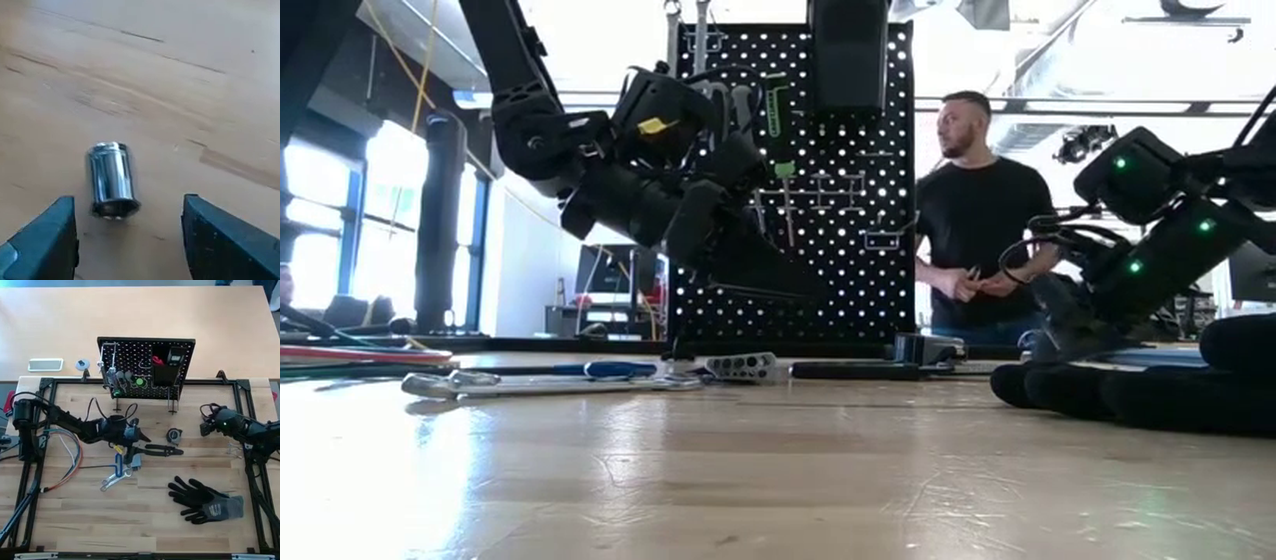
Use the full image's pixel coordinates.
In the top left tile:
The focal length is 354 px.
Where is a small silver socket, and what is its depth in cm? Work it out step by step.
Location: (111, 179)
Edge pixels: (109, 143), (116, 218)
Size in pixels = √((116 − 109)² + (218 − 143)²) = 75 px
Physical size ≈ 2.5 cm
Distance from the camera = focal length × physical size ÷ size in pixels = 354 × 2.5 ÷ 75 = 11.8 cm
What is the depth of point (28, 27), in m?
0.175
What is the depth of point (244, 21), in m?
0.163
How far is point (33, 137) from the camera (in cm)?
14.0
